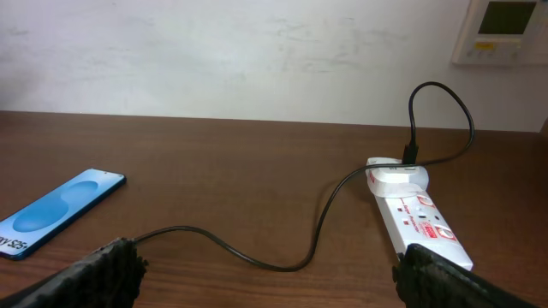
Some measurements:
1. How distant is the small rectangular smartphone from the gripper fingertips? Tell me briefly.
The small rectangular smartphone is 36.2 centimetres away.
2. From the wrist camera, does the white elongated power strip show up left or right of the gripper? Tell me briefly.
Right.
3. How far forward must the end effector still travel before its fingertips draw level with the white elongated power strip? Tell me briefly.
Around 18.4 centimetres forward.
